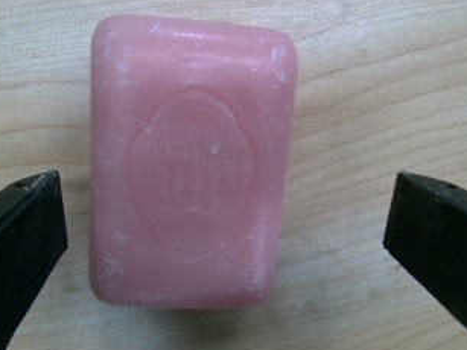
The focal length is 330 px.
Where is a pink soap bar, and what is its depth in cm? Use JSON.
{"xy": [193, 78], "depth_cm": 7.7}
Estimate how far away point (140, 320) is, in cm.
12.0
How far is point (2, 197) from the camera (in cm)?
7.3
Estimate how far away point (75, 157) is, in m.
0.109
